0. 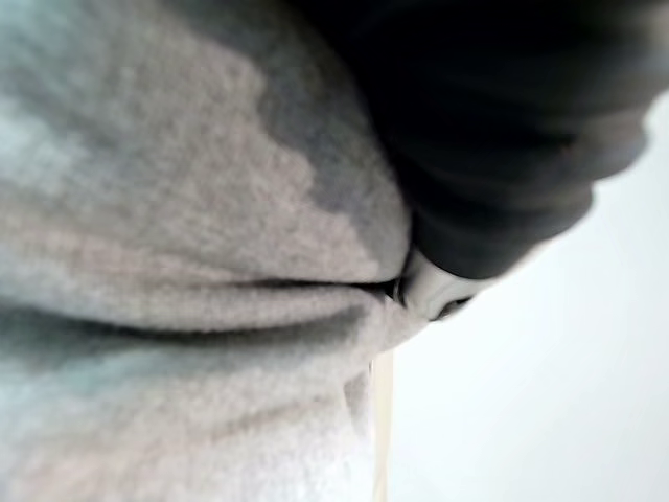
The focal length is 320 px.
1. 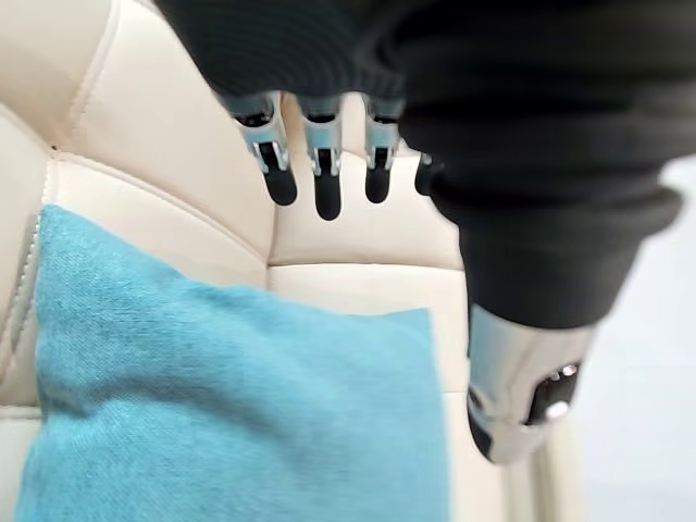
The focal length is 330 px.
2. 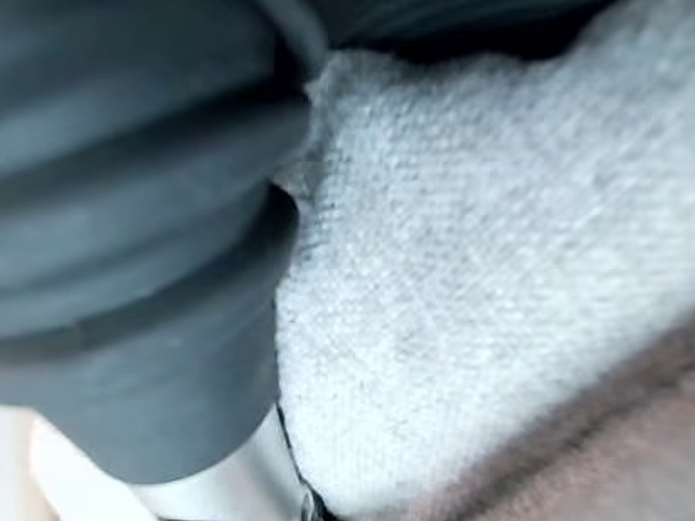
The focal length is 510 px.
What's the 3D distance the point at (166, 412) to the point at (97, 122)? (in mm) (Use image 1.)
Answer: 245 millimeters.
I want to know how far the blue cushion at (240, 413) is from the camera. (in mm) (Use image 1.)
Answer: 196 millimeters.
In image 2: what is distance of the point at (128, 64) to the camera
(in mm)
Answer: 77 millimeters.
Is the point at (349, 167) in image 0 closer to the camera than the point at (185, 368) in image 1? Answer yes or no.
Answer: Yes.
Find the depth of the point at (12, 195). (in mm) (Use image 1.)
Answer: 207 millimeters.
